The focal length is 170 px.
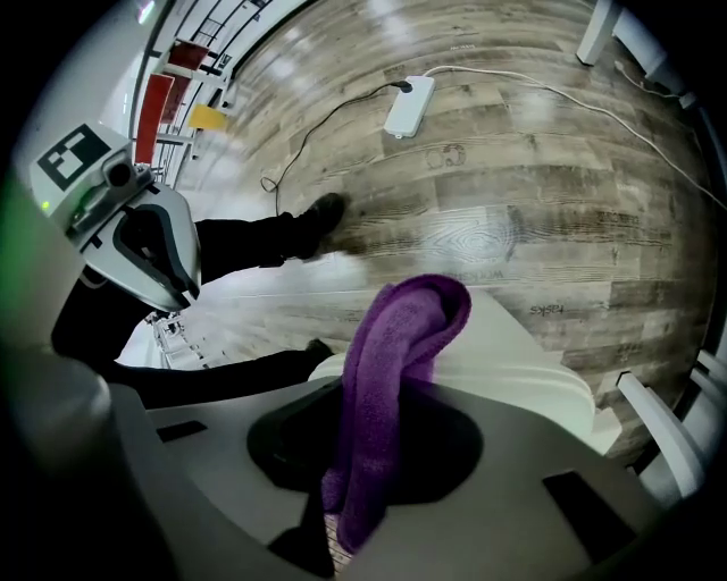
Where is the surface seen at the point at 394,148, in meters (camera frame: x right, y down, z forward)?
(0.083, -0.420, 0.411)

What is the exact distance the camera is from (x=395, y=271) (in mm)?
498

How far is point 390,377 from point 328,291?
578 millimetres

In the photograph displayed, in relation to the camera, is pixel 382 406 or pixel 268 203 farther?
pixel 268 203

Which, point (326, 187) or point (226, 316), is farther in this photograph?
point (226, 316)

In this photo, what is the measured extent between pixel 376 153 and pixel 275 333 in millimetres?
954

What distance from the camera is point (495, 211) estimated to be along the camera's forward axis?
1.116ft

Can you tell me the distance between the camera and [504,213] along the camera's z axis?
33.1cm

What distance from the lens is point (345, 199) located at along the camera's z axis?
520 millimetres

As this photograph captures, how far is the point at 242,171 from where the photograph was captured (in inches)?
30.45

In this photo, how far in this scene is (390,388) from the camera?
0.07m

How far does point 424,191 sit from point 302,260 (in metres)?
0.50

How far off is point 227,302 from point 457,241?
156.2 cm

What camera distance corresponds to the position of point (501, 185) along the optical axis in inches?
12.46

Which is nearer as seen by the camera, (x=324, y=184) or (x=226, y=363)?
(x=324, y=184)

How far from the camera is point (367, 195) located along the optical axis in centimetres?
48.4

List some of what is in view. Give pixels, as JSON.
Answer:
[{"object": "white trash bin", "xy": [536, 369]}]

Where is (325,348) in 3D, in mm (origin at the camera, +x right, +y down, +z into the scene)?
(-172, 240, 700)
